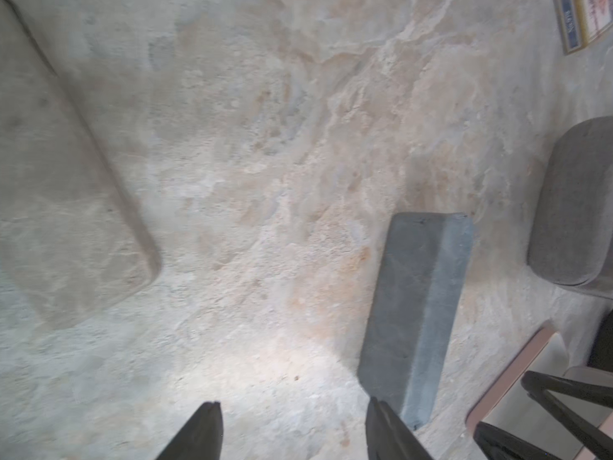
wrist view, fingers at the card box at (593, 18), up or down? -> up
Relative to where the hand is now, is the pale stone-coloured case at (30, 156) left or right? -> left
gripper pushed 500 millimeters where it points... still short of the card box at (593, 18)? -> no
